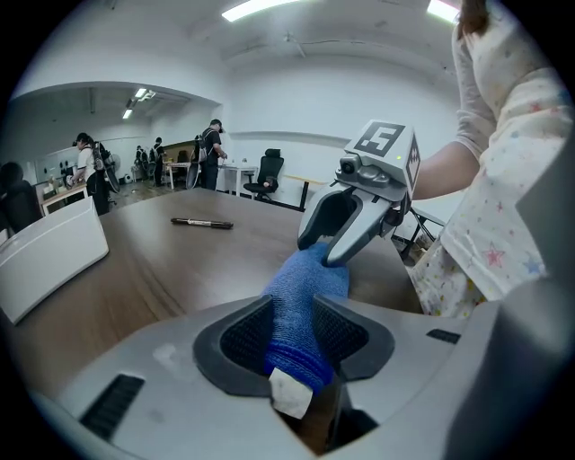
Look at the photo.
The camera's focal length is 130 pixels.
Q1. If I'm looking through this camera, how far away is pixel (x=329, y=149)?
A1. 204.2 cm

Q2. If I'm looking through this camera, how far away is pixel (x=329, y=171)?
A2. 216.8 cm

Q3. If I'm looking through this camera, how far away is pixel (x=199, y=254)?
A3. 18.7 cm

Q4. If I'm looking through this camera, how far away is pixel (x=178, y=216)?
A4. 28.2 cm

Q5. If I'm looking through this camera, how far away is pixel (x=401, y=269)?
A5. 21.6 cm

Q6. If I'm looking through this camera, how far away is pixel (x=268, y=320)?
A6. 9.4 cm

